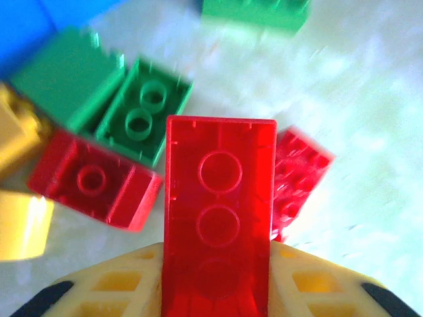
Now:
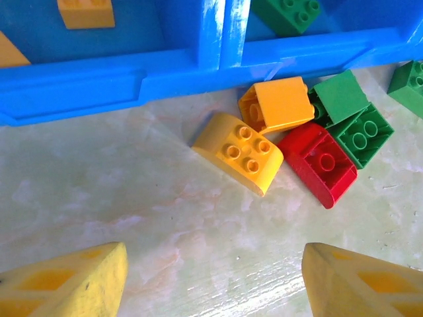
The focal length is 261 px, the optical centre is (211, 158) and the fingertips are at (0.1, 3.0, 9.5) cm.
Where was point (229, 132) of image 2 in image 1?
out of view
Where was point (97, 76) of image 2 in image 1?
out of view
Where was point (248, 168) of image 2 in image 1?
out of view
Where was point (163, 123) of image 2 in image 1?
out of view
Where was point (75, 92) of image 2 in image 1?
out of view
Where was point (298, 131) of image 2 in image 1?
[43, 152]
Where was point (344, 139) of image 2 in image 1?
[109, 133]
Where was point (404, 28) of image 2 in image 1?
out of view
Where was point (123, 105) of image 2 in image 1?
out of view
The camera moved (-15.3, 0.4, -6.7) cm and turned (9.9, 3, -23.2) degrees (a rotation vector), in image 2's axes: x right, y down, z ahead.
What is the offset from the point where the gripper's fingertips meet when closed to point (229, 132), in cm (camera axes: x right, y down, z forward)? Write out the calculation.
In image 1: out of view, so can't triangulate
Depth by eye: about 17.6 cm
Right of the camera = (x - centre x) * depth / focal length = (229 - 211) * 17.6 / 261 = 1.2 cm
Down from the camera = (y - centre y) * depth / focal length = (132 - 158) * 17.6 / 261 = -1.8 cm
Offset = (right, down, depth) - fingertips = (1.2, -1.8, 17.6) - (0.1, 3.0, 9.5) = (1.1, -4.8, 8.1) cm
Between the fingers? no
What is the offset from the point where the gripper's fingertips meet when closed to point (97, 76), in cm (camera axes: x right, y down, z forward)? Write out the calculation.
In image 1: out of view, so can't triangulate
Depth by eye: about 12.4 cm
Right of the camera = (x - centre x) * depth / focal length = (97 - 211) * 12.4 / 261 = -5.4 cm
Down from the camera = (y - centre y) * depth / focal length = (76 - 158) * 12.4 / 261 = -3.9 cm
Offset = (right, down, depth) - fingertips = (-5.4, -3.9, 12.4) - (0.1, 3.0, 9.5) = (-5.5, -6.9, 2.9) cm
Between the fingers? no
